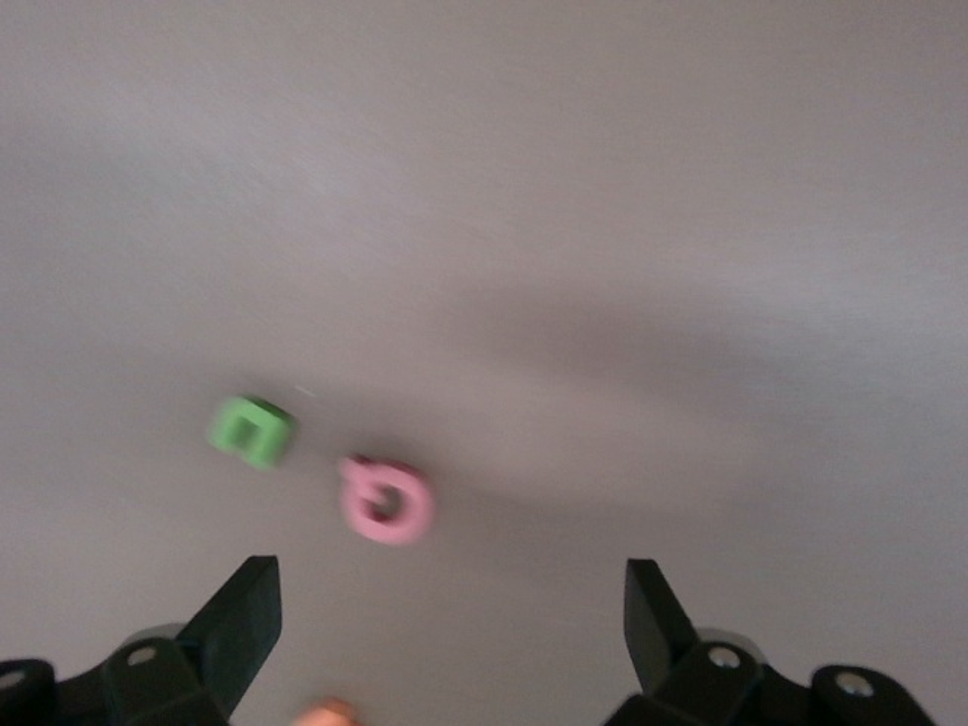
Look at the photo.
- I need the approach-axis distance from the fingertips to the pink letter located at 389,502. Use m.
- 0.078 m
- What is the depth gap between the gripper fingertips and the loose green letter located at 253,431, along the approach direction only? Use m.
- 0.076 m
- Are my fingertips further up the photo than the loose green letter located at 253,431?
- No
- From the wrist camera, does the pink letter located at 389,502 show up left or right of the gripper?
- Left
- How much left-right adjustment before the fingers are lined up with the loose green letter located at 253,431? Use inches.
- 3.4 in left
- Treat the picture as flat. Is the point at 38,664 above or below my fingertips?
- Below
